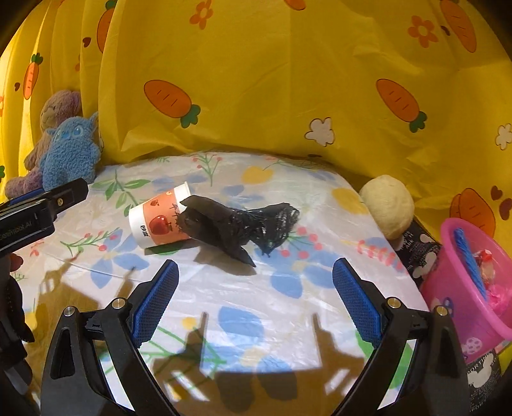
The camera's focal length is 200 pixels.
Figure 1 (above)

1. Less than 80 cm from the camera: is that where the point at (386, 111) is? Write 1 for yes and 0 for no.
1
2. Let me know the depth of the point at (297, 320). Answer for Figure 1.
16.1 cm
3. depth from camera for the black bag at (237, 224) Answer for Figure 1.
21.6 cm
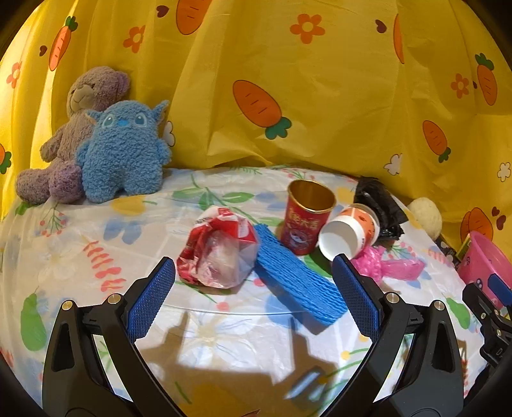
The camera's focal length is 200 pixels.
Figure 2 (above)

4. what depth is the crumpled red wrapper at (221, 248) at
17.7 cm
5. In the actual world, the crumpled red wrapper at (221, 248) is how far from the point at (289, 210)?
9.5 cm
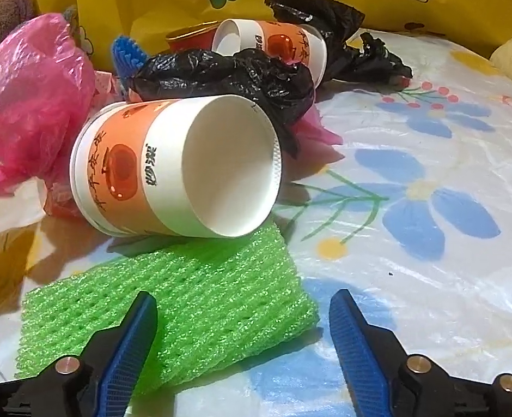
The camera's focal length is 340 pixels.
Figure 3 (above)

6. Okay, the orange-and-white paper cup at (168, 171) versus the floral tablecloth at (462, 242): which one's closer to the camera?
the orange-and-white paper cup
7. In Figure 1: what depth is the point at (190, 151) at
45.4 cm
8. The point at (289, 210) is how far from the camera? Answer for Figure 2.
22.7 cm
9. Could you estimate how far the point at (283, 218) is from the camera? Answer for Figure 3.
17.3 cm
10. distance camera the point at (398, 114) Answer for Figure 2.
29.8 cm
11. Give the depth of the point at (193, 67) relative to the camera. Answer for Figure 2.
26.4 cm
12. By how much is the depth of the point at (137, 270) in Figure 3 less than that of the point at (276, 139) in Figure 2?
31.4 cm
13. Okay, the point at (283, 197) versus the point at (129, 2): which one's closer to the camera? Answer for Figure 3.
the point at (283, 197)
